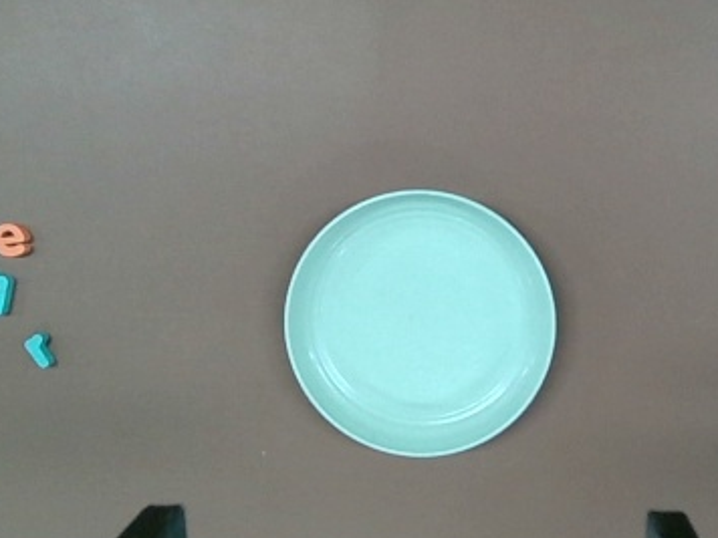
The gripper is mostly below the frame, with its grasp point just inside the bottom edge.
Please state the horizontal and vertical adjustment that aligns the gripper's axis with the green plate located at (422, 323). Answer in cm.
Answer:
2.5cm to the left; 4.9cm down
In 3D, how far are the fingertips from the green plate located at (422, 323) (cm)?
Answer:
42.9cm
